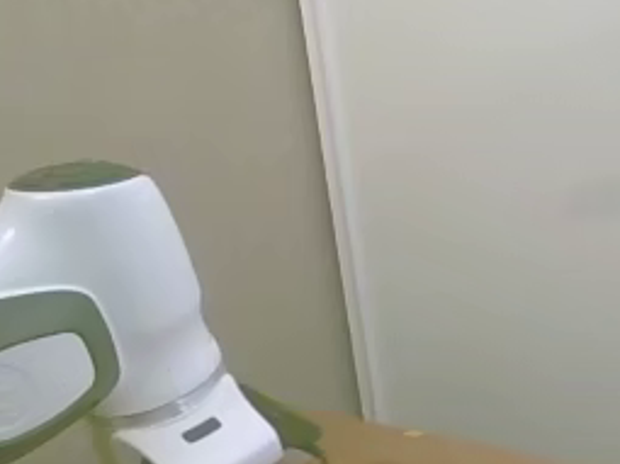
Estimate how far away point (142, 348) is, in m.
0.51
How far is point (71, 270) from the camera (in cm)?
47.9
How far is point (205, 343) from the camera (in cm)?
54.5
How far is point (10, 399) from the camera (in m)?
0.46
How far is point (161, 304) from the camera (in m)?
0.51
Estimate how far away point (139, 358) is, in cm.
51.1
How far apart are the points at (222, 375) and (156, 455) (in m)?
0.06
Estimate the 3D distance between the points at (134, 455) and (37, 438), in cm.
6.8
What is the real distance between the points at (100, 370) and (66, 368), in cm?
1.8
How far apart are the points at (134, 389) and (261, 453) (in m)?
0.08
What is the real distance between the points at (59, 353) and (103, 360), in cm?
2.4
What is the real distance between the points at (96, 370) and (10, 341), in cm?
4.7
